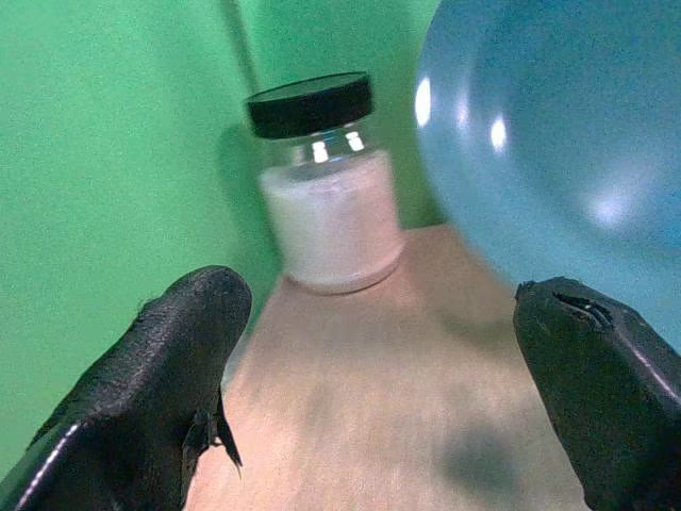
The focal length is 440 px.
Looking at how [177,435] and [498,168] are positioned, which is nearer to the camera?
[177,435]

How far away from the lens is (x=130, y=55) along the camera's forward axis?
247 millimetres

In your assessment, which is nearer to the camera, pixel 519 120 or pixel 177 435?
pixel 177 435

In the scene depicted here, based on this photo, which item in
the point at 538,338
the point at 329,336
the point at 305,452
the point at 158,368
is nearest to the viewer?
the point at 158,368

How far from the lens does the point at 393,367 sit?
0.867 feet

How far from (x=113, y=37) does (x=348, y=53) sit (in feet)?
0.628

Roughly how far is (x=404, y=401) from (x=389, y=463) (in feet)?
0.121

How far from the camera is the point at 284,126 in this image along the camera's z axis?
296 mm

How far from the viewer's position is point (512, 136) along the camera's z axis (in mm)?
241

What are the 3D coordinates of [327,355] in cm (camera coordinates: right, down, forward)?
(-1.1, 6.7, 28.8)

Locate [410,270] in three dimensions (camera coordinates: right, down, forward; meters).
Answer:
(0.055, 0.014, 0.360)

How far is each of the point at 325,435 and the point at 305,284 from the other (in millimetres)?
149

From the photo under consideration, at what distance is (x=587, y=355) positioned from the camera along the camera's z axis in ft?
0.242

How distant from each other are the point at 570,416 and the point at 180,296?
75 millimetres

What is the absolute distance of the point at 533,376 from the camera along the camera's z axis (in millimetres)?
93

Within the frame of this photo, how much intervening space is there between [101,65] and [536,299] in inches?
9.57

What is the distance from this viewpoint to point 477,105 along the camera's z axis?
0.243 metres

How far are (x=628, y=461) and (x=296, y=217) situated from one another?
0.927ft

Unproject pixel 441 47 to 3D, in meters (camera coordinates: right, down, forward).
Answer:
(0.053, -0.112, 0.234)

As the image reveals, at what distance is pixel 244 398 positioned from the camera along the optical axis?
0.269 metres

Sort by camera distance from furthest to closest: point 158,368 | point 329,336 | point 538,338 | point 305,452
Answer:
1. point 329,336
2. point 305,452
3. point 538,338
4. point 158,368

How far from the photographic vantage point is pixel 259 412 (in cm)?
25.6

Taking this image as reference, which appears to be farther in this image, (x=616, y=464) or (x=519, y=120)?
(x=519, y=120)
